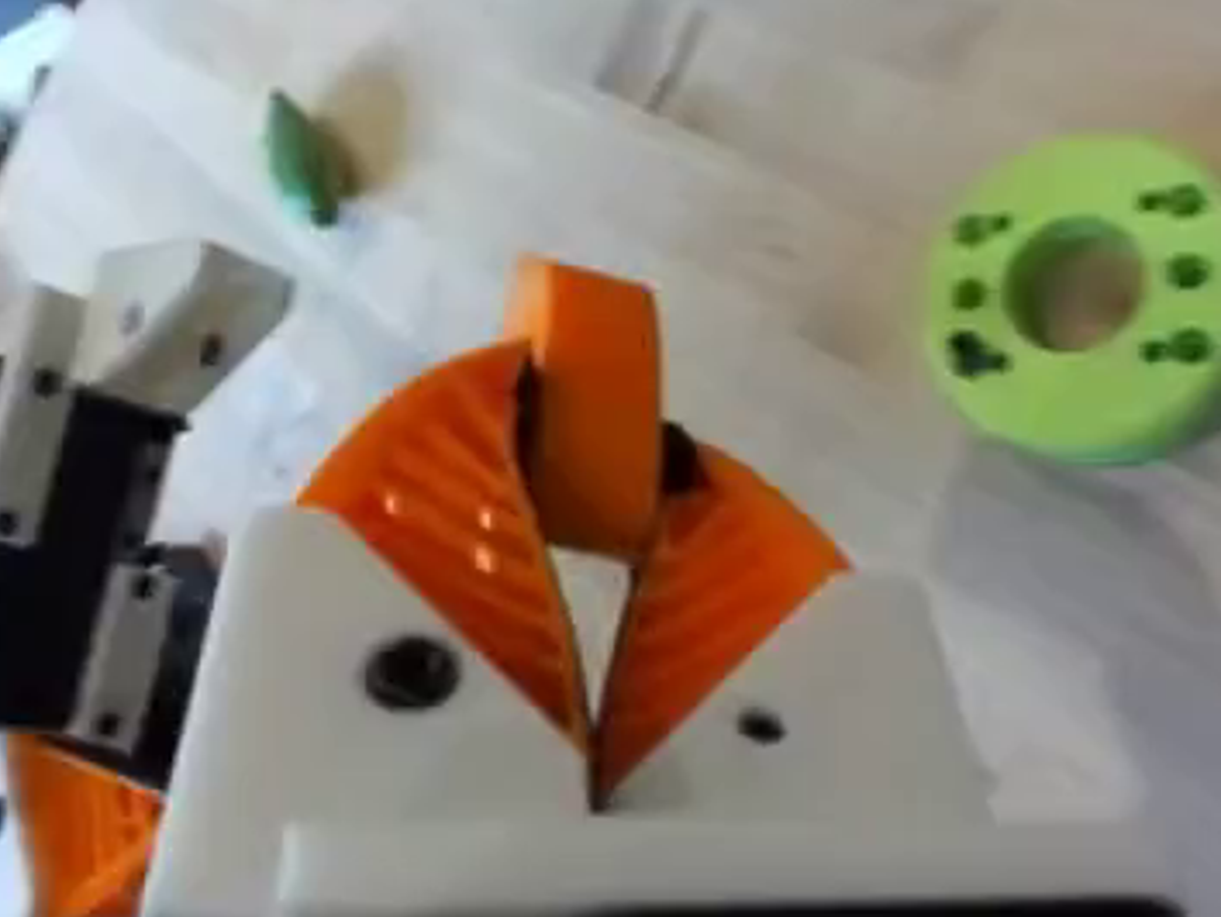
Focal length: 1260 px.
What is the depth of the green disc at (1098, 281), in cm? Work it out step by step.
Actual size ≈ 8.8 cm
Endpoints: (1098, 139), (1098, 463)
Apparent size = 463 − 139 = 324 px
Distance from the camera = focal length × actual size ÷ apparent size = 1260 × 8.8 ÷ 324 = 34.2 cm
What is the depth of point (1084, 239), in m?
0.344
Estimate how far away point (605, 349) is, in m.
0.191
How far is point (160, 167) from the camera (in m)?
0.756
